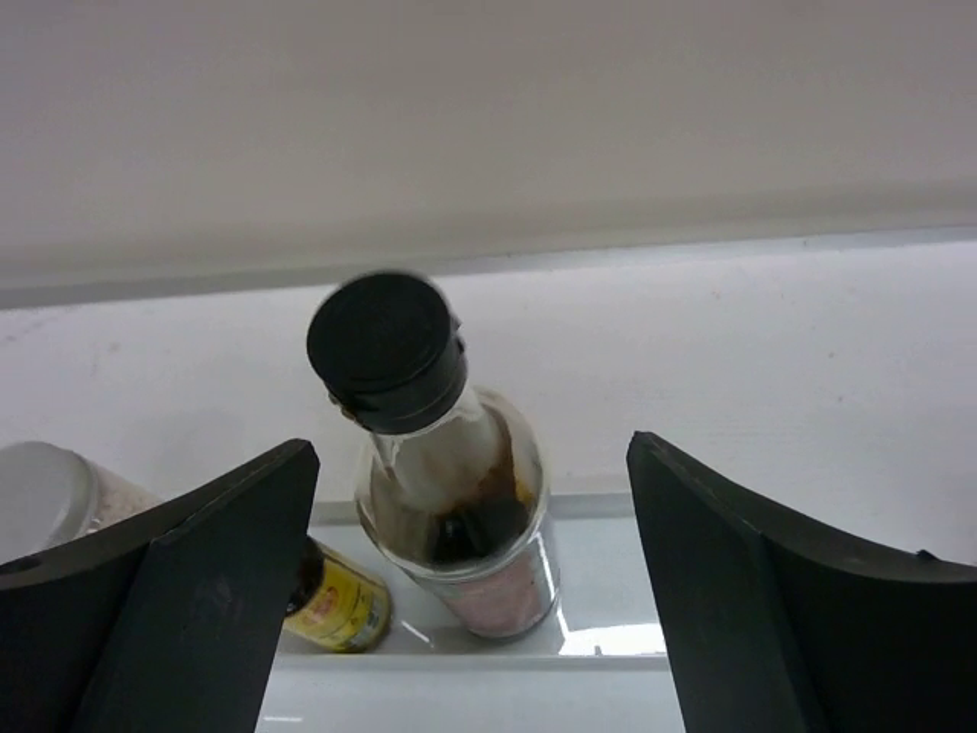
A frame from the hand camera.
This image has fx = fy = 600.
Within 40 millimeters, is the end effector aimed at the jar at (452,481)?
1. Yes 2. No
1

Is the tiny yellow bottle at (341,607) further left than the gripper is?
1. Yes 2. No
1

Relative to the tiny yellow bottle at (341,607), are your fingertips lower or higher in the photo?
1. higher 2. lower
1

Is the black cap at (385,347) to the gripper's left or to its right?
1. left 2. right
1

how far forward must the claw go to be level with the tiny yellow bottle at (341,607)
1.2 centimeters.

